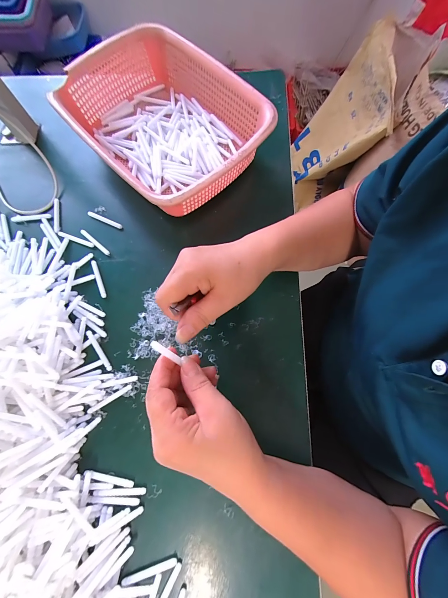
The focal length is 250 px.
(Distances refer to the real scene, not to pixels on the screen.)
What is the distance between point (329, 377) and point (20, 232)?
0.528 metres

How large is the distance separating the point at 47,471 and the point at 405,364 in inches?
14.87

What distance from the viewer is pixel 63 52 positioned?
985 millimetres

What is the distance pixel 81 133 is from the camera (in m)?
0.324

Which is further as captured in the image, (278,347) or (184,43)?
(184,43)

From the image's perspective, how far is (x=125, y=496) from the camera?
11.02 inches

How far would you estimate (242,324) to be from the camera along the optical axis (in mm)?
332

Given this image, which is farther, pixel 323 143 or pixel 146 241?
pixel 323 143

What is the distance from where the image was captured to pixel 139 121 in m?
0.397

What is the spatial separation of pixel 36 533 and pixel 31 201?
0.437 meters

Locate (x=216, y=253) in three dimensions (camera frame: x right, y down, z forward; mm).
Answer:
(-7, -42, 233)

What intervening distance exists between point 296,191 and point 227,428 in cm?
110.8

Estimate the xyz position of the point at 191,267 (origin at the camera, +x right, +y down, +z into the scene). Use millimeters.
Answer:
(-29, -28, 221)

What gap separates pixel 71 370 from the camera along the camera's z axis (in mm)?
315

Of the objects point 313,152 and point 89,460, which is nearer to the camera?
point 89,460

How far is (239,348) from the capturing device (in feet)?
1.068

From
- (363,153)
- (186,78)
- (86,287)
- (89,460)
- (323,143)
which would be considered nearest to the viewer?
(89,460)

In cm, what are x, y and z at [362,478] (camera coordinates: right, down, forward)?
(21.3, 27.6, 38.0)

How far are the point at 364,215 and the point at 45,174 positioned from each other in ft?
1.598

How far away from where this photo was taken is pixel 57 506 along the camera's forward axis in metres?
0.259

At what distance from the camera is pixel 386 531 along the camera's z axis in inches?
9.01

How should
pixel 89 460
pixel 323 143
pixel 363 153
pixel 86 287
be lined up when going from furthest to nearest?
1. pixel 323 143
2. pixel 363 153
3. pixel 86 287
4. pixel 89 460

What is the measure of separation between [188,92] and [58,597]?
2.192 ft
